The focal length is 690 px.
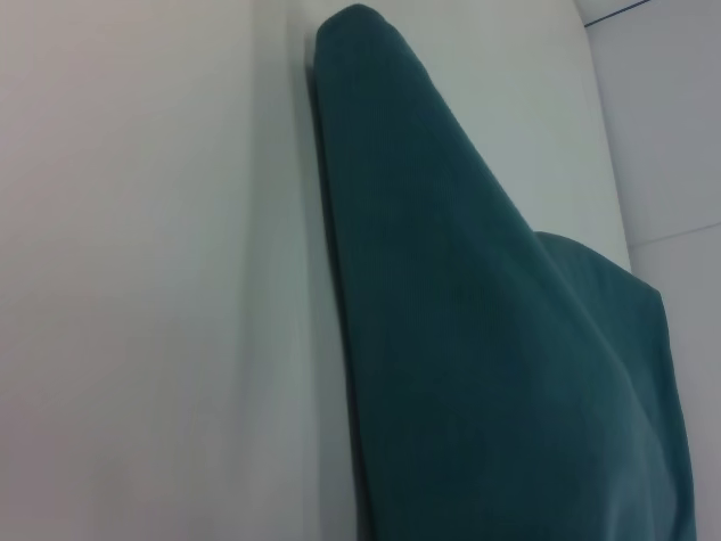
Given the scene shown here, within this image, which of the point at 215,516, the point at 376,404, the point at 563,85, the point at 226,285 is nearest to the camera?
the point at 215,516

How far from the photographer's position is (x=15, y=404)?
126mm

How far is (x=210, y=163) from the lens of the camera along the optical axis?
19.2 cm

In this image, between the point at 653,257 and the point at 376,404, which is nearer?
the point at 376,404

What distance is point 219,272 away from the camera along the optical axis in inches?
7.22

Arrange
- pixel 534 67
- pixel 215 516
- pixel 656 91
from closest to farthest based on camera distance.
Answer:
pixel 215 516
pixel 534 67
pixel 656 91

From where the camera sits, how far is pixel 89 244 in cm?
14.9

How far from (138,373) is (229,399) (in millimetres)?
29

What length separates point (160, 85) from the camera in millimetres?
182

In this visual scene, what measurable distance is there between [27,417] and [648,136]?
3.066 feet

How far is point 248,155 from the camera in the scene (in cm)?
20.9

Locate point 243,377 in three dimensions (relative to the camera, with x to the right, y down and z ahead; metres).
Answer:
(-0.031, 0.028, 0.181)

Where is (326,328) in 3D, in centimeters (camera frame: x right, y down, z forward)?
(-1.1, 1.9, 22.2)

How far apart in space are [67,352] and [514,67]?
0.501 meters

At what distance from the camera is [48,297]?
137mm

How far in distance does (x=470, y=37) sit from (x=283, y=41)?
0.855 ft

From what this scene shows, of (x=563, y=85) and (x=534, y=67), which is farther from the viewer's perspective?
(x=563, y=85)

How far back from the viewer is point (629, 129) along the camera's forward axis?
947 mm

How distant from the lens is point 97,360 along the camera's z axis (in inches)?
5.64

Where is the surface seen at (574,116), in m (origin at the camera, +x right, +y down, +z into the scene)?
(0.233, -0.167, 0.764)

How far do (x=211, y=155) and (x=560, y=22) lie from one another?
76.0 cm

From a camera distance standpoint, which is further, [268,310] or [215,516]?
[268,310]

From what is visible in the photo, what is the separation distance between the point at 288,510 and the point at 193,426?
4.0cm
